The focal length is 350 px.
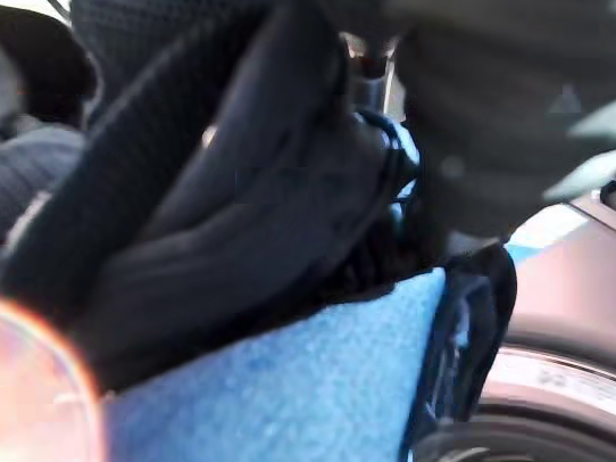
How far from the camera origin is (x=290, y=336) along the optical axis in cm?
7.4

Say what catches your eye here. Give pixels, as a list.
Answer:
- washing machine (581, 290)

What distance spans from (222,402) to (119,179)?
46mm

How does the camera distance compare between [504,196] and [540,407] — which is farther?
[540,407]

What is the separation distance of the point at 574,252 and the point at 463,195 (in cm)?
27.2

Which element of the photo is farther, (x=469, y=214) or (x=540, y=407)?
(x=540, y=407)

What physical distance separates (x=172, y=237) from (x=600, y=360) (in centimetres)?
33.7

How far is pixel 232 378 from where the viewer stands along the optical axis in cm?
7.1

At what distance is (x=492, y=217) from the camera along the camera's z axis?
72 mm

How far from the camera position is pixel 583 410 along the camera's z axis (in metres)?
0.267

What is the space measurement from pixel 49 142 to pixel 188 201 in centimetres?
4.7

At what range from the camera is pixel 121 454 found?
60 mm

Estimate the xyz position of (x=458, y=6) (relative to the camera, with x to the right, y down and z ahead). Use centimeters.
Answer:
(2.0, -3.0, 4.8)

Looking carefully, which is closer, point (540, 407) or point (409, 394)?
point (409, 394)

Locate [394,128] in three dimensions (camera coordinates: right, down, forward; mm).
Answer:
(21, -25, 87)

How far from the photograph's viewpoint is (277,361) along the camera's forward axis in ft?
0.243

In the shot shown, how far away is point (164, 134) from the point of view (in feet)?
0.205

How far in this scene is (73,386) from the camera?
0.063 meters
